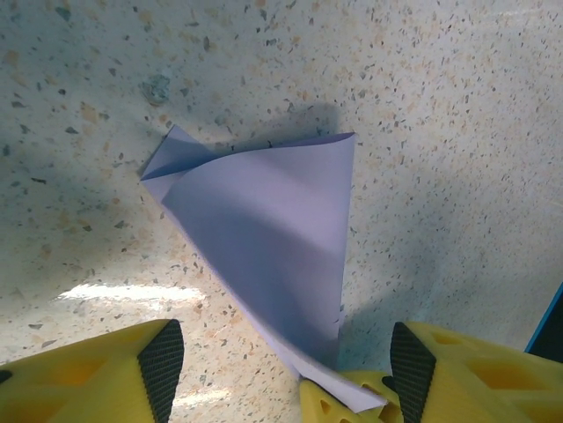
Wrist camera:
In the direction the gripper is pointing, how far off is the thin pale-purple paper sheet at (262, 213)?
1.8 inches
How far must the arm move sideways so the gripper is aligned with the thin pale-purple paper sheet?
left 0.4 inches
Would you say the end effector should go up or down, in its camera view, to point directly at the thin pale-purple paper sheet?
up
